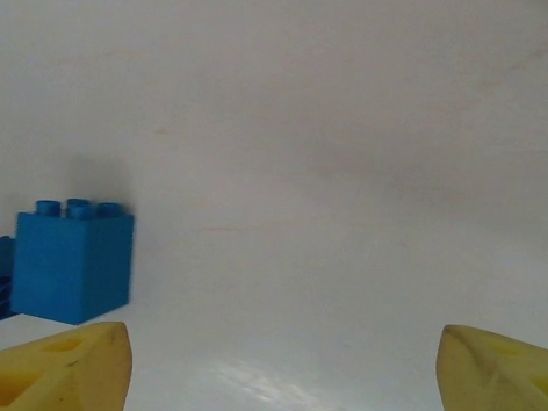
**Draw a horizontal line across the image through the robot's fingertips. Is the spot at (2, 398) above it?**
no

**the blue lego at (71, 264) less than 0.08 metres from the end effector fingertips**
no

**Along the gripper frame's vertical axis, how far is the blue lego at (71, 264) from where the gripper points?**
down 0.028 metres

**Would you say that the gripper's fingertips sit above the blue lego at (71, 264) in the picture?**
no

